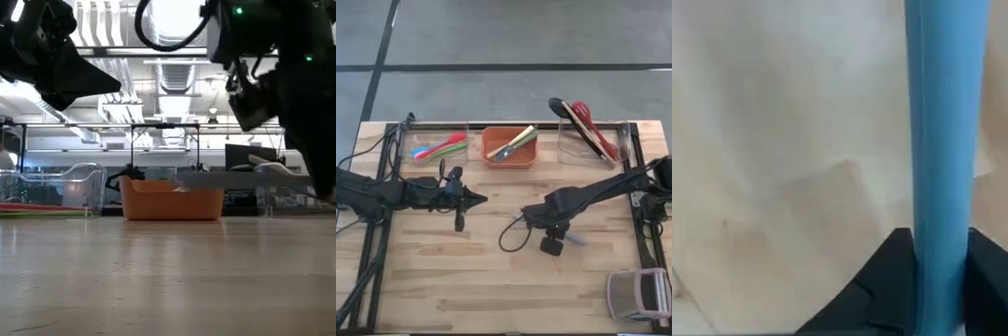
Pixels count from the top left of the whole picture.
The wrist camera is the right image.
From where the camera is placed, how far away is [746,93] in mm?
139

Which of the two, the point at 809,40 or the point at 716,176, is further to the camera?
the point at 716,176

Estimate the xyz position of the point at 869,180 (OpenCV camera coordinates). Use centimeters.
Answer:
(1.0, 0.4, 14.1)

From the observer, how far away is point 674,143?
152mm

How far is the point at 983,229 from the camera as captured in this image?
138mm

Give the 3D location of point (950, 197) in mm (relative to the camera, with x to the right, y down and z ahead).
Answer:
(22, 6, 80)

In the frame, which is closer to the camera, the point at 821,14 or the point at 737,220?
the point at 821,14

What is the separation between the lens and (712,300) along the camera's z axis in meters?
0.177

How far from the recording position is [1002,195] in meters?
0.132

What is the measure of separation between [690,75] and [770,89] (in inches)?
1.03

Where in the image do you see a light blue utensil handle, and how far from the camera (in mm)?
[942, 105], 75 mm

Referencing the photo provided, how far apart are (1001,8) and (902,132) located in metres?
0.046

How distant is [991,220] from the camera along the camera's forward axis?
137 millimetres

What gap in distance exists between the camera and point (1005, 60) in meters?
0.117

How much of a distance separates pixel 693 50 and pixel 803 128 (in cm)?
4.1

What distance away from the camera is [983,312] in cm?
7.7

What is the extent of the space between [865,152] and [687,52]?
6.3 cm

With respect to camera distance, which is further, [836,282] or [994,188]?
[836,282]
